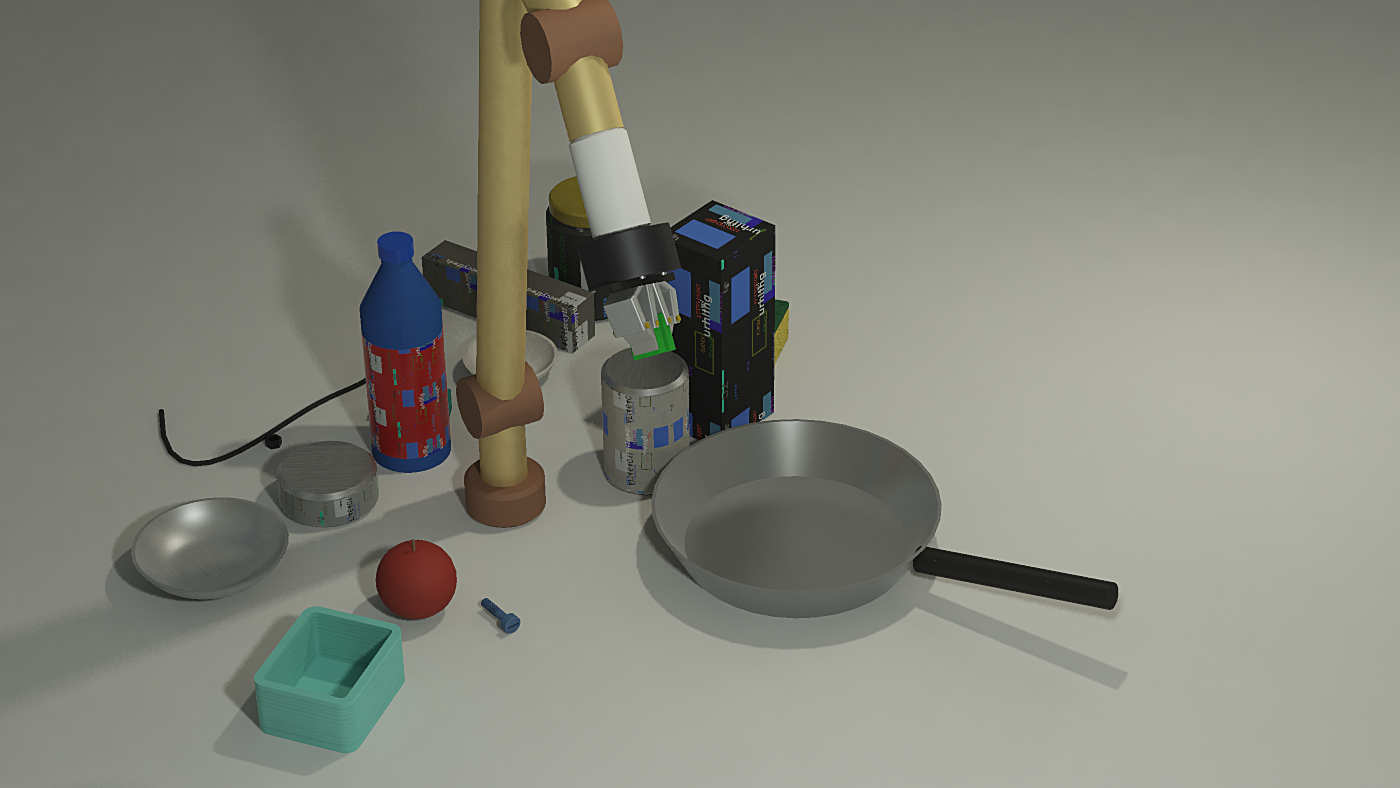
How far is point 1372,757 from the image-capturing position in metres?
2.158

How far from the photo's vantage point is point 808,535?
238.4 centimetres

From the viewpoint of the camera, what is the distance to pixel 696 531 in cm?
239.0

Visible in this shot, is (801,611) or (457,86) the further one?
(457,86)

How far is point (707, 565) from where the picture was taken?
92.59 inches

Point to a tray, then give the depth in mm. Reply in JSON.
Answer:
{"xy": [330, 679], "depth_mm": 2237}

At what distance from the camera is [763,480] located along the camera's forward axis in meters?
2.449

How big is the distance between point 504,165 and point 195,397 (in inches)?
20.63

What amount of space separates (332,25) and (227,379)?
0.698 metres

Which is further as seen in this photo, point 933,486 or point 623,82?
point 623,82

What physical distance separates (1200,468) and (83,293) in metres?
1.061

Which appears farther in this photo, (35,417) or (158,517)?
(35,417)

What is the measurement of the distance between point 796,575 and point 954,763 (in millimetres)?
252

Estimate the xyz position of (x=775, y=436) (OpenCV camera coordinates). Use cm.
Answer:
(6.5, 3.7, 245.0)

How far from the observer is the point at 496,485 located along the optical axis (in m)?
2.391

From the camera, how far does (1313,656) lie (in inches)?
88.84

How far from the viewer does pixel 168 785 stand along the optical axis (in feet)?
7.028

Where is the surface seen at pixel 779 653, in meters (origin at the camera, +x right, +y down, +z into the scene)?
(0.063, 0.206, 2.264)
